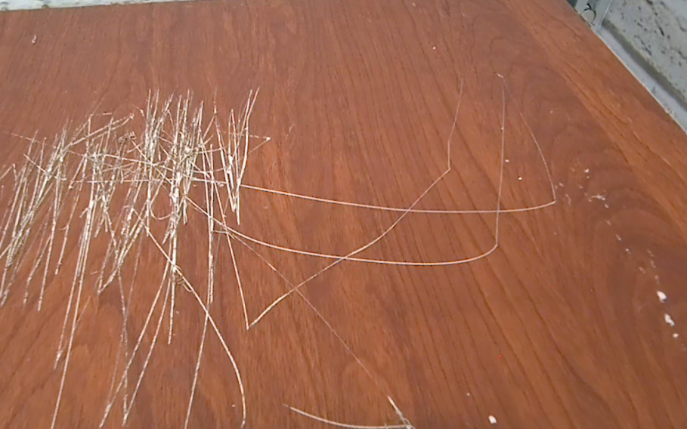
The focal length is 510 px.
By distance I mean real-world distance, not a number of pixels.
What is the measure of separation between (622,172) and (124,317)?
0.253 m

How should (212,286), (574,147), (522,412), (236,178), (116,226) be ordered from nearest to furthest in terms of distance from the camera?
(522,412) → (212,286) → (116,226) → (236,178) → (574,147)

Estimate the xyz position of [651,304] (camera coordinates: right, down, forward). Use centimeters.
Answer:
(13.0, 3.6, 22.1)

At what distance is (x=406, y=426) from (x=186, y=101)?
21.6cm

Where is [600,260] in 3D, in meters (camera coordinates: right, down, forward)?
(0.115, 0.021, 0.236)

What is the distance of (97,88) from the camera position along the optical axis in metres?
0.307

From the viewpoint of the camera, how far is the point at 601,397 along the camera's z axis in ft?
0.618

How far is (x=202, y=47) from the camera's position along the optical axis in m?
0.345

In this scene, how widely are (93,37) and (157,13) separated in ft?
0.159

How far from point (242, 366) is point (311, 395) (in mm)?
28

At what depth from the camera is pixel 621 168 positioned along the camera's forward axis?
0.280 meters

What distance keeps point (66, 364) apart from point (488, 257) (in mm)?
180

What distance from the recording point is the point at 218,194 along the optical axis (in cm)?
25.0

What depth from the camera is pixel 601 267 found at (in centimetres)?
23.3

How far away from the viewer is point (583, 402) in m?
0.186

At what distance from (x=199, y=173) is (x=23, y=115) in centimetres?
11.6

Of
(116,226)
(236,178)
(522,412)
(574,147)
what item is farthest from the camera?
(574,147)

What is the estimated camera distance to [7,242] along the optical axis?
221mm

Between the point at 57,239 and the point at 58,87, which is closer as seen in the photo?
the point at 57,239

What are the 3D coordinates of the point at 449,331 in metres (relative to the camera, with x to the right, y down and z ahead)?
(0.042, 0.044, 0.204)

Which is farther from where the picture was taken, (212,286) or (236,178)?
(236,178)

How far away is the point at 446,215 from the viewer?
0.818ft

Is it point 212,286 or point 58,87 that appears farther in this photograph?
point 58,87
